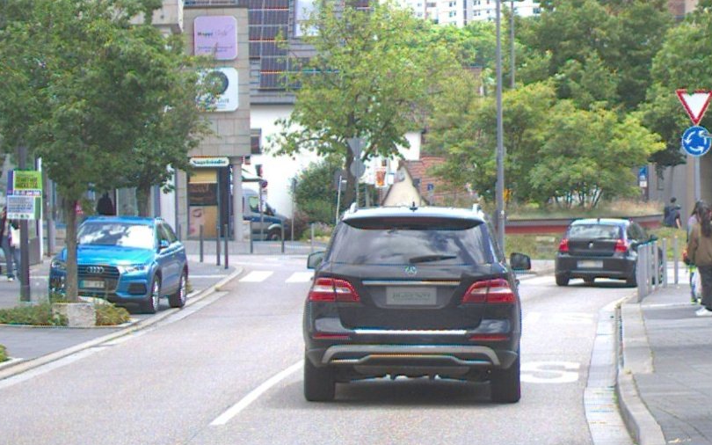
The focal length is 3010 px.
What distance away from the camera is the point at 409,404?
84.9 ft

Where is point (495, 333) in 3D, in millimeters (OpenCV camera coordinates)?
(1176, 930, 25414)

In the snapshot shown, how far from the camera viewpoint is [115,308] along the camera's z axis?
4572 cm

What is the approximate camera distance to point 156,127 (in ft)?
153

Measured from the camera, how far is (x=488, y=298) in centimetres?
2537

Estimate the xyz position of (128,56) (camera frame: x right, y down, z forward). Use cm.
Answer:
(-344, -249, 4578)

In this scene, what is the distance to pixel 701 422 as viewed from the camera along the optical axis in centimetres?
2199

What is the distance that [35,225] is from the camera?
62440 millimetres

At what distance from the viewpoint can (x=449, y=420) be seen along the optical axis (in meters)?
24.2

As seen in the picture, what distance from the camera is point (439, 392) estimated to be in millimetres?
27784

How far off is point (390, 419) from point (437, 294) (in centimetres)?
169

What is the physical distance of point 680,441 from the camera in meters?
20.9

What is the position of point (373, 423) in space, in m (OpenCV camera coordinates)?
(0.14, 1.57, 23.70)
